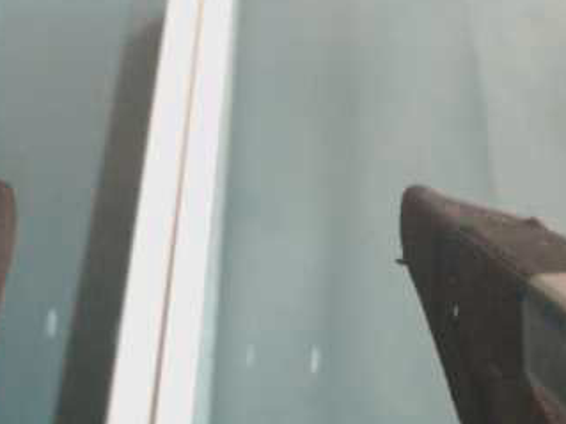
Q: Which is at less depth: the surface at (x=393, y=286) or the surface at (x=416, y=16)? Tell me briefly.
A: The surface at (x=393, y=286), I think.
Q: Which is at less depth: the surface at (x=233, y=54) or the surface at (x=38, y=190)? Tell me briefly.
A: The surface at (x=38, y=190), I think.
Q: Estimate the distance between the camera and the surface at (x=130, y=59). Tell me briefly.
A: About 57.0 cm.
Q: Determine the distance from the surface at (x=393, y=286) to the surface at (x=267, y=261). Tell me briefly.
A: Just about 5.7 cm.
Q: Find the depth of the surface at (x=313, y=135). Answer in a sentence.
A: The depth is 56.0 cm.
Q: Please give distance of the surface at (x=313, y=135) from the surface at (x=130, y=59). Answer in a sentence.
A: My estimate is 10.1 cm.
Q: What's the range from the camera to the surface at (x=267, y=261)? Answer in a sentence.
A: I'd say 50.5 cm.
